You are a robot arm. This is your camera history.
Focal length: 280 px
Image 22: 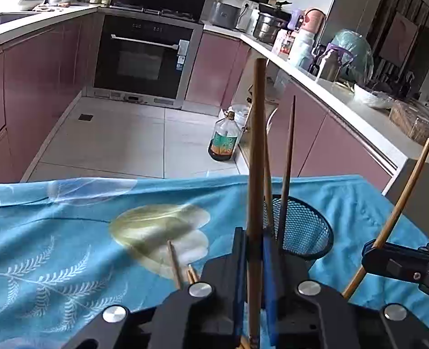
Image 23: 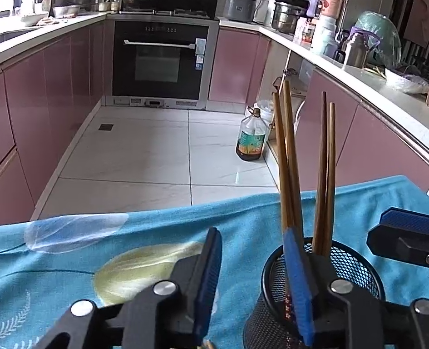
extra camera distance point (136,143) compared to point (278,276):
1.6 m
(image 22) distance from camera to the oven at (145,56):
2.1 m
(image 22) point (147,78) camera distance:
2.2 m
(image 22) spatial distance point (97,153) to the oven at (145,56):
1.0 m
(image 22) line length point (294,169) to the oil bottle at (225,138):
0.7 m
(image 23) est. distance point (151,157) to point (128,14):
1.1 m
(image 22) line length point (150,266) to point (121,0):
2.3 m
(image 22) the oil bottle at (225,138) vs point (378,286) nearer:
point (378,286)
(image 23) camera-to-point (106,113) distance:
2.1 m
